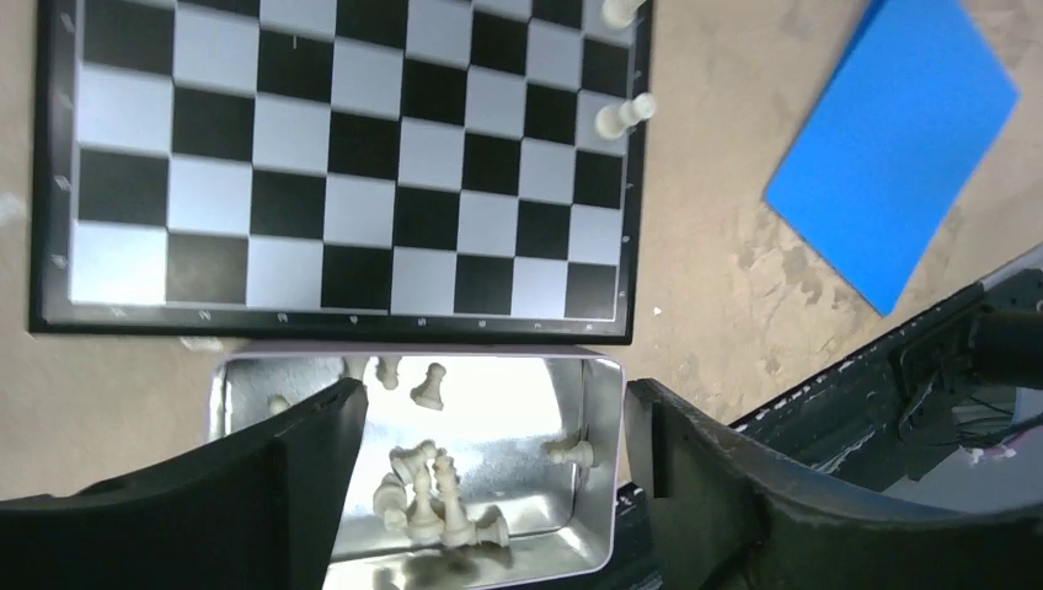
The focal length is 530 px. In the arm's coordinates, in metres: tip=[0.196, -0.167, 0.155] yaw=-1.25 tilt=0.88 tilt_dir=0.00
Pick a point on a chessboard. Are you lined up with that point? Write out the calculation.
Chessboard: at (327, 169)
Where the gripper would land if lowered straight down: (428, 351)
Gap right in the image ≈ -0.044 m
Gap up in the image ≈ 0.085 m
Image right, in the arm's axes = (cos(yaw), sin(yaw)) = (cos(-1.25), sin(-1.25)) = (0.315, -0.949)
Image up, in the arm's axes = (-sin(yaw), cos(yaw)) = (0.949, 0.315)
Move = gap right × image right + gap up × image up = -0.044 × (0.315, -0.949) + 0.085 × (0.949, 0.315) = (0.067, 0.069) m
Goal = tip + move = (0.196, -0.167) + (0.067, 0.069) = (0.263, -0.098) m
Distance to move = √(0.067² + 0.069²) = 0.096 m
Lined up (within 0.02 m)? 0.096 ≥ 0.02, so no
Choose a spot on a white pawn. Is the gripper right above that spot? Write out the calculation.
White pawn: at (618, 117)
Where the gripper would land if lowered straight down: (428, 351)
Gap right in the image ≈ 0.104 m
Gap up in the image ≈ 0.125 m
Image right, in the arm's axes = (cos(yaw), sin(yaw)) = (cos(-1.25), sin(-1.25)) = (0.315, -0.949)
Image up, in the arm's axes = (-sin(yaw), cos(yaw)) = (0.949, 0.315)
Move = gap right × image right + gap up × image up = 0.104 × (0.315, -0.949) + 0.125 × (0.949, 0.315) = (0.151, -0.059) m
Goal = tip + move = (0.196, -0.167) + (0.151, -0.059) = (0.347, -0.226) m
Distance to move = √(0.151² + (-0.059)²) = 0.162 m
Lined up (within 0.02 m)? 0.162 ≥ 0.02, so no
